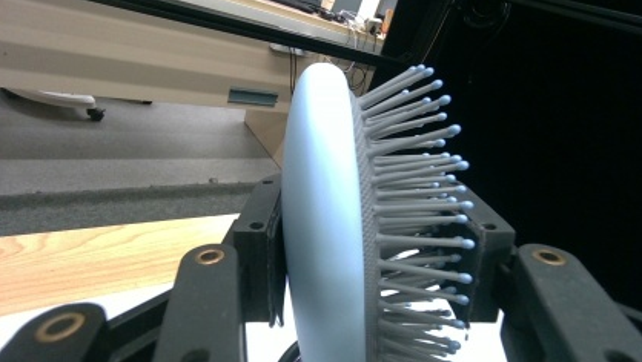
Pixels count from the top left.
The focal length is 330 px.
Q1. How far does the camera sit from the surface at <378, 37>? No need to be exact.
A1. 147 centimeters

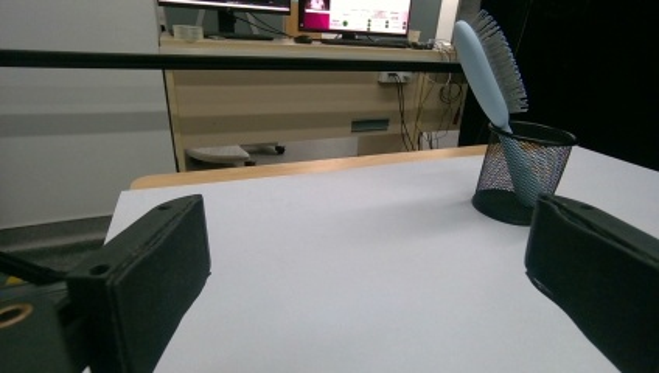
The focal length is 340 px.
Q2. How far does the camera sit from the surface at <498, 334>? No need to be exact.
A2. 23 centimeters

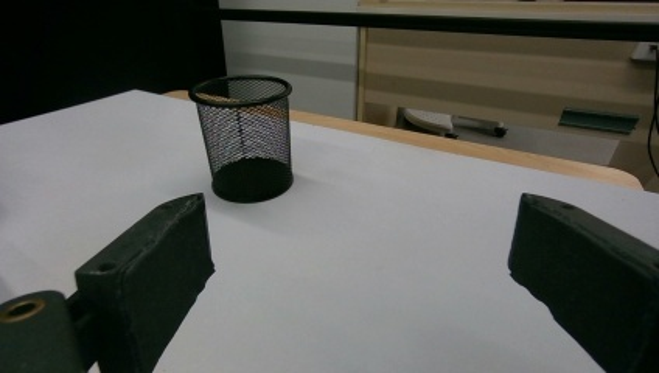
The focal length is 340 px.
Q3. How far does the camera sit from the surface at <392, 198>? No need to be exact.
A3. 32 centimeters

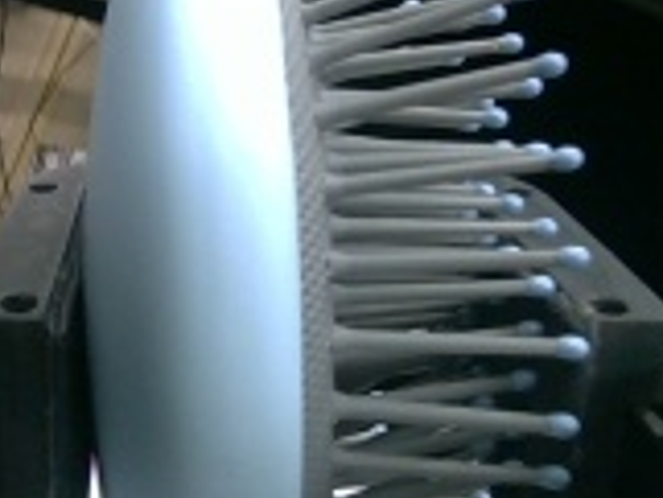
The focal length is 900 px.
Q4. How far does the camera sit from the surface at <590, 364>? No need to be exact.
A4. 9 centimeters

